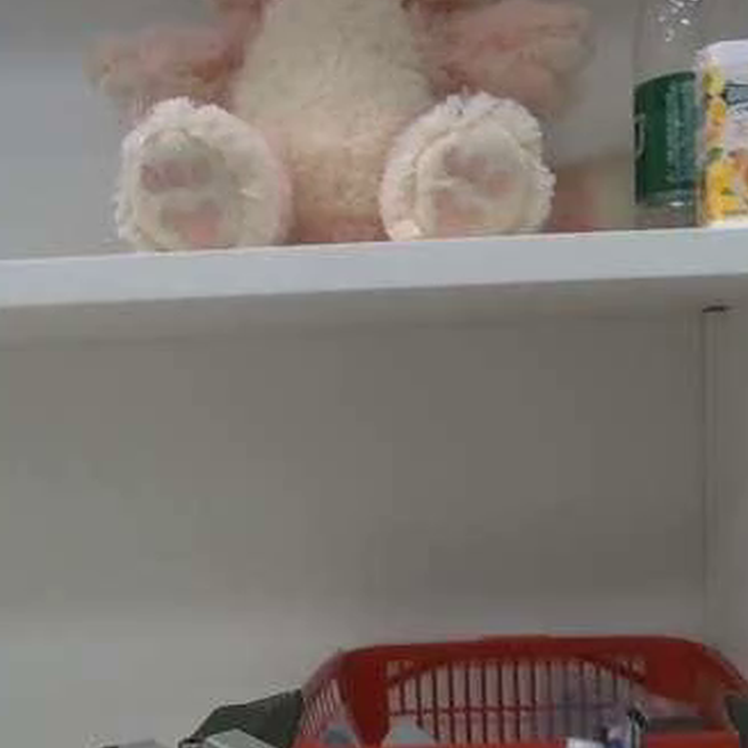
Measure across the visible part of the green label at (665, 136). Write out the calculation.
True size ≈ 5.4 cm
Edge pixels: (664, 76), (667, 192)
Size in the image = √((667 − 664)² + (192 − 76)²) = 116 px
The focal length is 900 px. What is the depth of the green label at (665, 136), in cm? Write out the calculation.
Distance from the camera = focal length × true size ÷ size in the image = 900 × 5.4 ÷ 116 = 41.9 cm
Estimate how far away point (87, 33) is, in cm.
56.0
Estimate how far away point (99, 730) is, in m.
0.626
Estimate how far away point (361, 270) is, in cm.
34.5
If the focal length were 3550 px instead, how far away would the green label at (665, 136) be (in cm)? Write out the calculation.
Distance from the camera = focal length × true size ÷ size in the image = 3550 × 5.4 ÷ 116 = 165.3 cm
